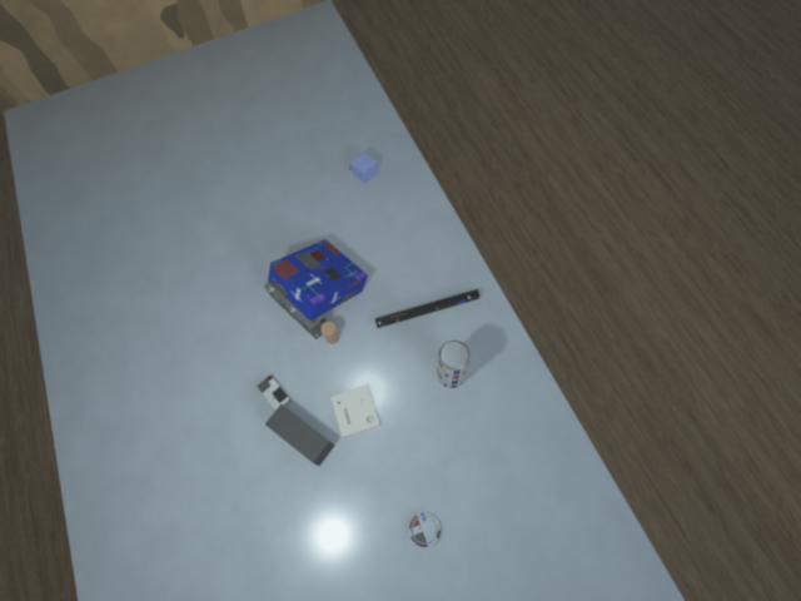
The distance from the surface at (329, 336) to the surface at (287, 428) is 0.186 m.
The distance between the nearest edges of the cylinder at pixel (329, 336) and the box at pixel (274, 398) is 0.124 m.
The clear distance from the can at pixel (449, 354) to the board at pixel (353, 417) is 0.131 m.
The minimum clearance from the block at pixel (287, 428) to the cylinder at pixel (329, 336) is 0.148 m.
